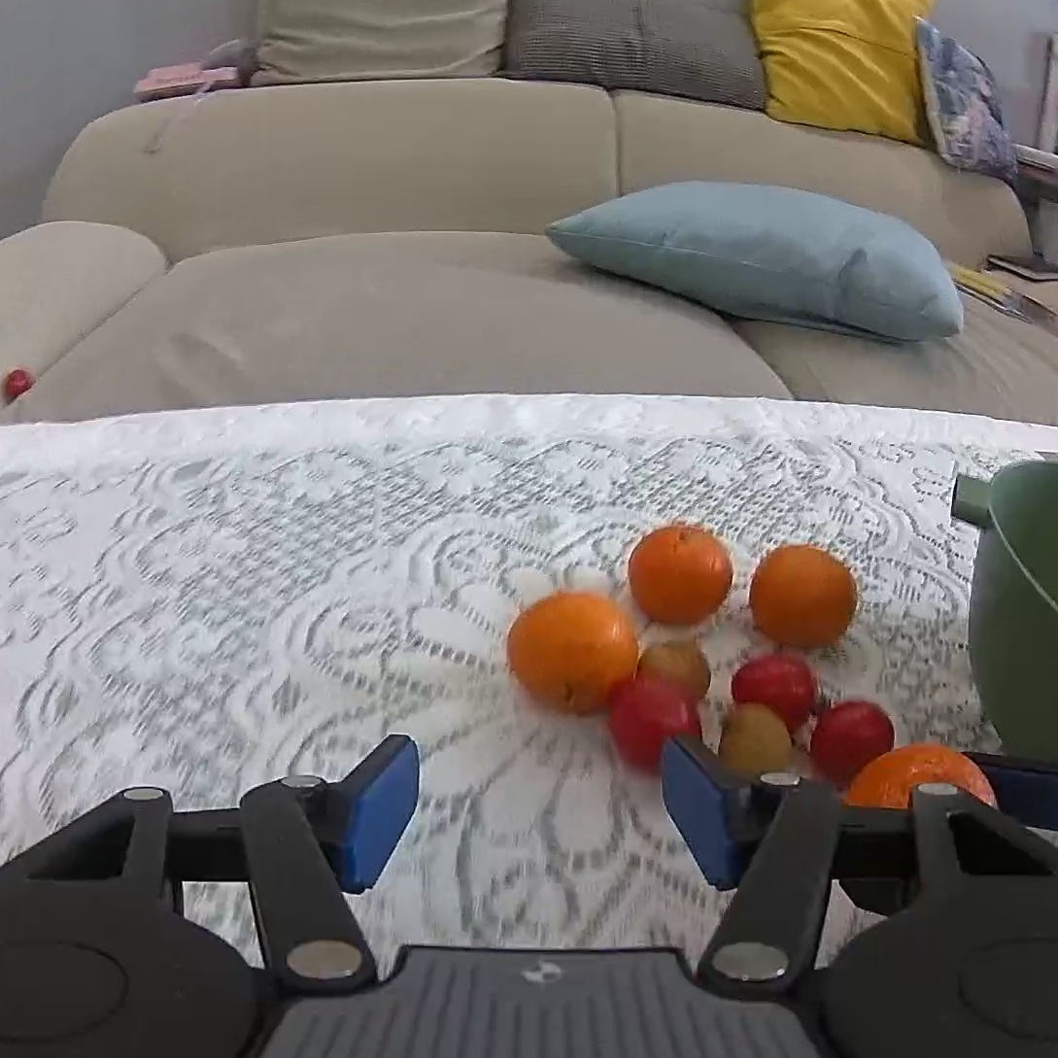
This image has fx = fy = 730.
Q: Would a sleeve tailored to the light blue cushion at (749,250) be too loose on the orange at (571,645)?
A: yes
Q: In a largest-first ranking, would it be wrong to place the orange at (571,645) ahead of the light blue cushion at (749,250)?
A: yes
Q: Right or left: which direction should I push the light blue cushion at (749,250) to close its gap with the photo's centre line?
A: left
